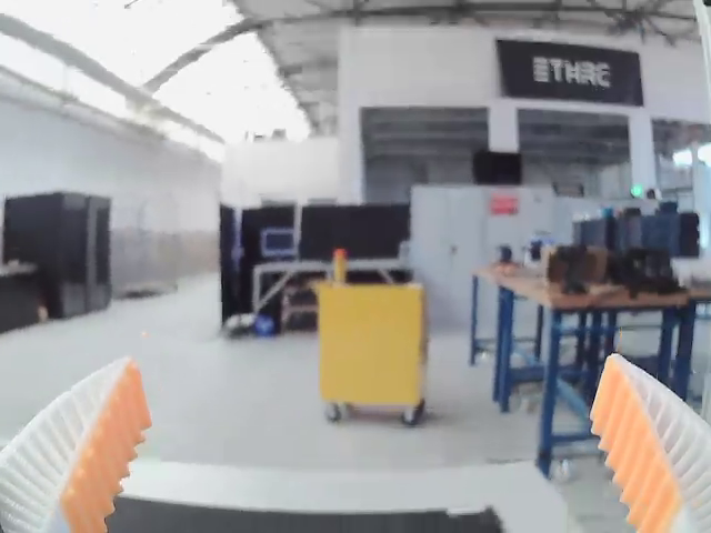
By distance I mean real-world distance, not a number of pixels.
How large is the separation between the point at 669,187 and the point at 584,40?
1547 mm

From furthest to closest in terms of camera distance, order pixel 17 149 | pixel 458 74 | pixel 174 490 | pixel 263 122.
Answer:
pixel 263 122 → pixel 458 74 → pixel 17 149 → pixel 174 490

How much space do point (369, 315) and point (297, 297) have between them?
1513 millimetres

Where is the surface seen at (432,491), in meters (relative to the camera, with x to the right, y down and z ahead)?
(0.124, 0.381, 1.041)

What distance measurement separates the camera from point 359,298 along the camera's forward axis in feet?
11.354

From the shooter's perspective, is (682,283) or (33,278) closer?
(682,283)

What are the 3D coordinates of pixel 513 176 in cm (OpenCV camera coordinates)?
(139.8, -97.1, 551.7)

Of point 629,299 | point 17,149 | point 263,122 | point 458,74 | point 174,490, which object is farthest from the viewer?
point 263,122

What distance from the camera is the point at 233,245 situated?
5.353m

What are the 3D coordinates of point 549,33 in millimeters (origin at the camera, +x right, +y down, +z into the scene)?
(1628, -2164, 4750)

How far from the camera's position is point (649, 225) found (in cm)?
360.6

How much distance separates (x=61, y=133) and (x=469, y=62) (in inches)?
146.97

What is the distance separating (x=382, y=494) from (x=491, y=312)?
17.384 ft

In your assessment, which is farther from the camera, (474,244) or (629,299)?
(474,244)

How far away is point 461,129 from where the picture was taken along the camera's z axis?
5501 mm

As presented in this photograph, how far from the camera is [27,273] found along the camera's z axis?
4418 mm

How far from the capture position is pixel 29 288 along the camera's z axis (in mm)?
4449

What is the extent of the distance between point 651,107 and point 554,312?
2.842 metres

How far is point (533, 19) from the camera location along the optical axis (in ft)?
15.282

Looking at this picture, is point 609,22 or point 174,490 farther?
point 609,22

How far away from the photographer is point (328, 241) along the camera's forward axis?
5.091 meters

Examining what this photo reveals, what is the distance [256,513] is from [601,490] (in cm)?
244.8

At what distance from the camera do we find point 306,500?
1.001 m
